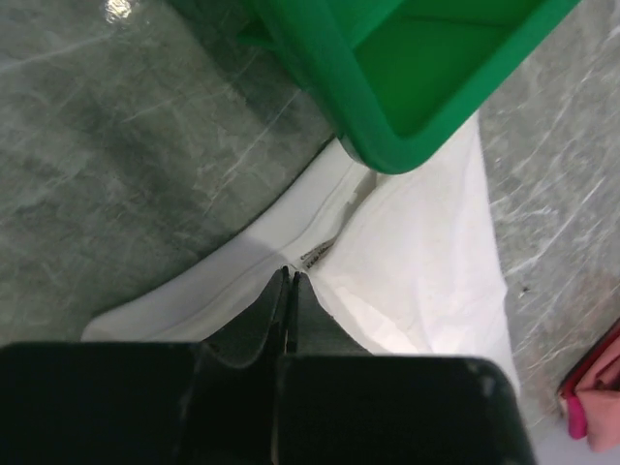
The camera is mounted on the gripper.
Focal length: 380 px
> What's the camera depth reading for pixel (131, 299)? A rough figure will do. Answer in a sentence.
It's roughly 16 centimetres from the lens.
> Does pixel (374, 307) fall at a range of less than 11 centimetres from the camera? True or false?
False
> How far does the camera sit from pixel (557, 330)? A rough figure will do. Tell me briefly.
48 centimetres.
> Say the depth of pixel (337, 384). A rough figure will do. Tell me briefly.
Depth: 3 centimetres.
> Work out which of pixel (174, 168) and pixel (574, 136) is closer to the camera. Tell me briefly.
Looks like pixel (174, 168).
